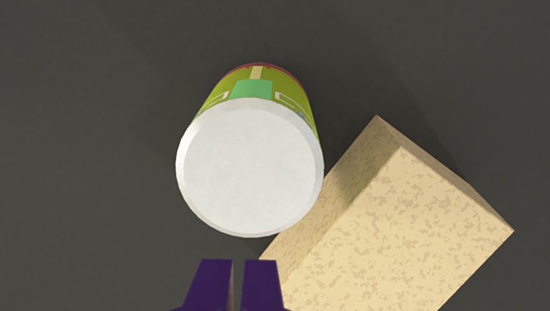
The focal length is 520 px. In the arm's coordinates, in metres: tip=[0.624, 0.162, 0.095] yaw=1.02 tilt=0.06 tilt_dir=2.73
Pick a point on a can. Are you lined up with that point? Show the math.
Can: pixel (251, 153)
Going straight down, the gripper lands at: (252, 189)
Gap right in the image ≈ -0.001 m
Gap up in the image ≈ 0.017 m
Image right, in the arm's axes = (cos(yaw), sin(yaw)) = (cos(1.02), sin(1.02)) = (0.523, 0.852)
Image up, in the arm's axes = (-sin(yaw), cos(yaw)) = (-0.852, 0.523)
Move = gap right × image right + gap up × image up = -0.001 × (0.523, 0.852) + 0.017 × (-0.852, 0.523) = (-0.015, 0.008) m
Target = tip + move = (0.624, 0.162) + (-0.015, 0.008) = (0.609, 0.170) m
Distance to move = √((-0.015)² + 0.008²) = 0.017 m
Lined up (within 0.02 m)? 0.017 < 0.02, so yes
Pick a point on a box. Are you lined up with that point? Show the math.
Box: pixel (386, 232)
Going straight down, the gripper lands at: (252, 189)
Gap right in the image ≈ 0.072 m
Gap up in the image ≈ -0.043 m
Image right, in the arm's axes = (cos(yaw), sin(yaw)) = (cos(1.02), sin(1.02)) = (0.523, 0.852)
Image up, in the arm's axes = (-sin(yaw), cos(yaw)) = (-0.852, 0.523)
Move = gap right × image right + gap up × image up = 0.072 × (0.523, 0.852) + (-0.043) × (-0.852, 0.523) = (0.074, 0.039) m
Target = tip + move = (0.624, 0.162) + (0.074, 0.039) = (0.698, 0.201) m
Distance to move = √(0.074² + 0.039²) = 0.084 m
Lined up (within 0.02 m)? 0.084 ≥ 0.02, so no
